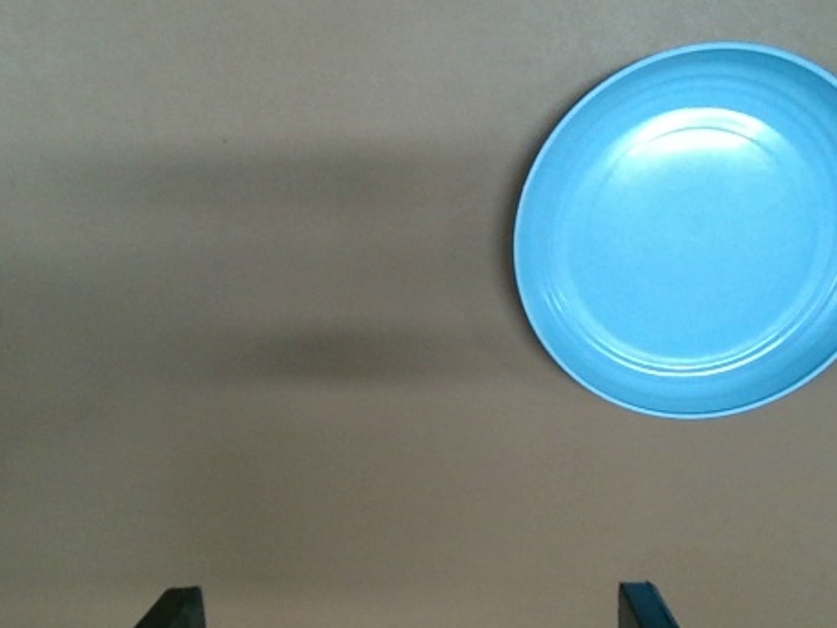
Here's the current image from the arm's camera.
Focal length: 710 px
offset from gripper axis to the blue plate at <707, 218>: right by 5.8 inches, up by 3.9 inches
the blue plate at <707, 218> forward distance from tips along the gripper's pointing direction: 9.0 inches
